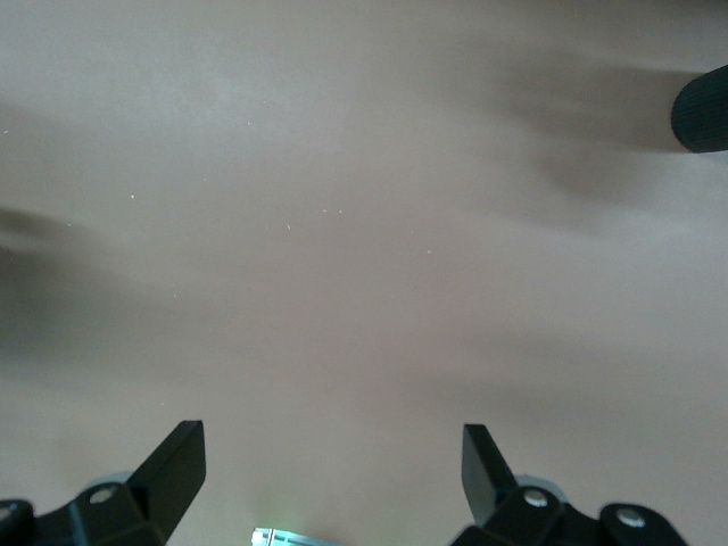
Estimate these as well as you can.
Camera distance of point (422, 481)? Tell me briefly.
Around 0.662 m.
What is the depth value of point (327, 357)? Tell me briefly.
Around 0.634 m.
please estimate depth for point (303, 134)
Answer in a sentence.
It's 0.579 m away.
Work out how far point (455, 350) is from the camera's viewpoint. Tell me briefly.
Roughly 0.622 m from the viewpoint.
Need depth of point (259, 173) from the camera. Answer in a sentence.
Point (259, 173) sits about 0.591 m away.
